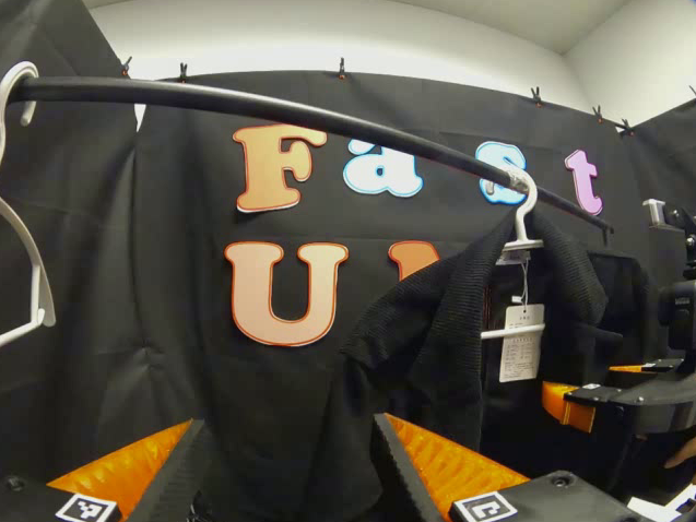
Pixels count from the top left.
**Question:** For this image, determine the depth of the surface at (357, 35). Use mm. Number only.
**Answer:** 1407

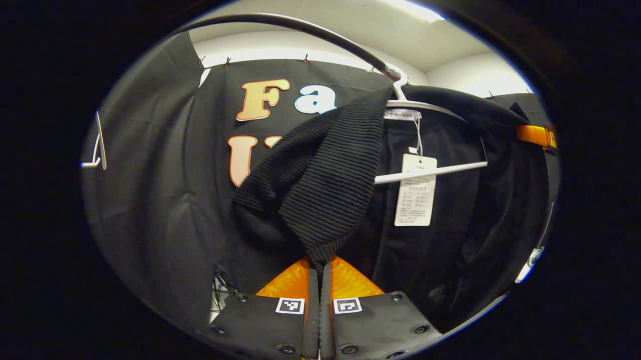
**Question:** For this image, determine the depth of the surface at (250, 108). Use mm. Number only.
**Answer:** 713

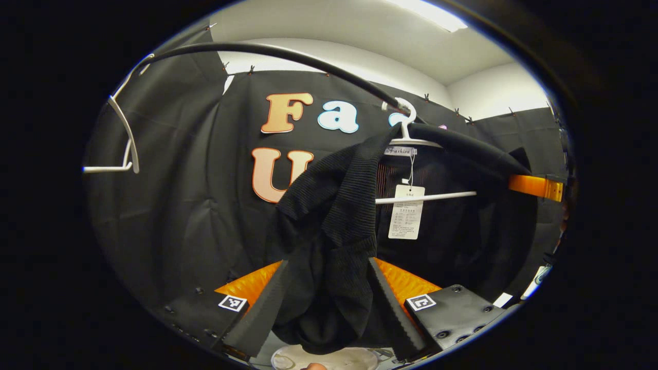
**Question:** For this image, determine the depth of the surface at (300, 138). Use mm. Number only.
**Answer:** 829

